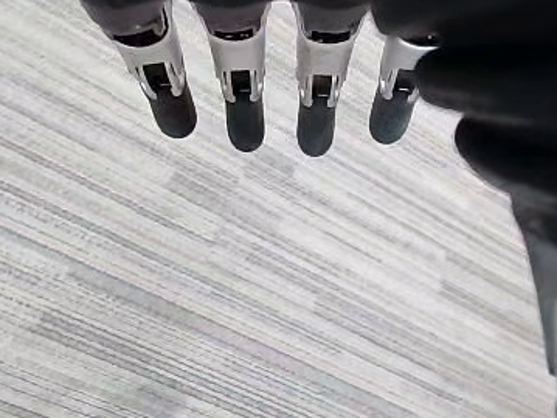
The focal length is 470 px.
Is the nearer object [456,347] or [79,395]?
[79,395]

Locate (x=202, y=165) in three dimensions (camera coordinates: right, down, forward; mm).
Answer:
(-112, -63, 719)

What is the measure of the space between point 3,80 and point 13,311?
0.312 m

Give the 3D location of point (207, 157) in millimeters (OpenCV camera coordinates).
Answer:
(-107, -76, 729)

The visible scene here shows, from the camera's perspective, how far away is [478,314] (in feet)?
2.624

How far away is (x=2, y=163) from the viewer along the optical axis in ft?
2.009

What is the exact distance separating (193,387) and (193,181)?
291mm

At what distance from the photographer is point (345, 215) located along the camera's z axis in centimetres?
78.5

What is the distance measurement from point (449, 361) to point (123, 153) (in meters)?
0.595

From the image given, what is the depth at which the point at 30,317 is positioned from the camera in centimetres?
55.0

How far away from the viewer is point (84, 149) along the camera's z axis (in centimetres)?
65.8

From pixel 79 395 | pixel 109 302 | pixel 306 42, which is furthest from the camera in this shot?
pixel 109 302

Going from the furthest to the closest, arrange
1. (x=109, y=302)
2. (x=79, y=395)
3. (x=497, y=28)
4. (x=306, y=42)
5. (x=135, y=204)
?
(x=135, y=204)
(x=109, y=302)
(x=79, y=395)
(x=306, y=42)
(x=497, y=28)

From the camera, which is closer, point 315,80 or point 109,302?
point 315,80

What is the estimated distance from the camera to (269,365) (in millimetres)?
631

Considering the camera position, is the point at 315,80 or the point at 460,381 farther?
the point at 460,381

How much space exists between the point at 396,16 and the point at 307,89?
3.46 inches

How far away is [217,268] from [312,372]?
200 millimetres

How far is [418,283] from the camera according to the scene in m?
0.781

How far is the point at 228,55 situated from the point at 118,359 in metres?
0.509

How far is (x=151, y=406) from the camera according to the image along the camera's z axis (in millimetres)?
557

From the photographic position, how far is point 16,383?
1.703ft

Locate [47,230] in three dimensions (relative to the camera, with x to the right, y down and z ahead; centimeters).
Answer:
(-28.5, 2.8, 59.7)
